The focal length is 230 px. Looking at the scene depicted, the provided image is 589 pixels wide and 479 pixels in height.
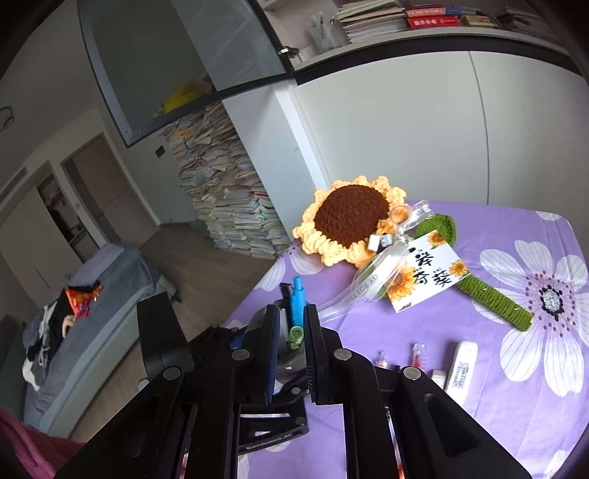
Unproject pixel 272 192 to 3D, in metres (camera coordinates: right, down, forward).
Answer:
(-0.078, -0.230, 0.853)

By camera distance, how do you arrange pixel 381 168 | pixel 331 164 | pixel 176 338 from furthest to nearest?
pixel 331 164 → pixel 381 168 → pixel 176 338

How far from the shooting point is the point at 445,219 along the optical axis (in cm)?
30.5

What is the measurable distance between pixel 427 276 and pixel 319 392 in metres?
0.238

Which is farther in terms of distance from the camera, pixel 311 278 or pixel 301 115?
pixel 301 115

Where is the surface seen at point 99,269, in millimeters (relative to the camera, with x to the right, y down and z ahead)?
(-1590, 147, 1369)

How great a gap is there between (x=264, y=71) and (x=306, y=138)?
0.259 meters

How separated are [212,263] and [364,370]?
66.96 inches

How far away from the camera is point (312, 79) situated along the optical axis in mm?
528

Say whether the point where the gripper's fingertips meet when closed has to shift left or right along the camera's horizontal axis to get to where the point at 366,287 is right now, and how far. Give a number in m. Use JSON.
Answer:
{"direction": "right", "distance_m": 0.089}

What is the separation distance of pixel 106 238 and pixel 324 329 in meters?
3.973

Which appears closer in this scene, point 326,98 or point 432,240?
point 432,240

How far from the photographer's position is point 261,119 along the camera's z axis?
2.084ft

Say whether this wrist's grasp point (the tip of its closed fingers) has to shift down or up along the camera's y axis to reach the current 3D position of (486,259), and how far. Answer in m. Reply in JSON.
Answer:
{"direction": "up", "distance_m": 0.026}

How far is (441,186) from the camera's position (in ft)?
1.734

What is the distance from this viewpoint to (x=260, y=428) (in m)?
0.124

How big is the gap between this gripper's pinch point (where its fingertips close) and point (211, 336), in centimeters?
13.4

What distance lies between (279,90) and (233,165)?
0.539 meters

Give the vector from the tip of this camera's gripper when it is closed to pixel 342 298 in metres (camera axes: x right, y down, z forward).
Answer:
(0.065, 0.026, 0.167)

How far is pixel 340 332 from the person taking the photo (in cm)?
27.0

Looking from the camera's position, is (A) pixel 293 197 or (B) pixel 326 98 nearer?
(B) pixel 326 98

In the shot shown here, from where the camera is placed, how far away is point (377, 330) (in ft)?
0.823

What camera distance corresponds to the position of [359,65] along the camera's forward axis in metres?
0.425

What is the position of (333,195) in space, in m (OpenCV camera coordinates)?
(0.069, -0.095, 0.373)

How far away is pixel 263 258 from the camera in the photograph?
1440mm

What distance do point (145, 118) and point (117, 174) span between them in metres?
3.680

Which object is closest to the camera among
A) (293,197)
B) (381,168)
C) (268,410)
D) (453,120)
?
(268,410)
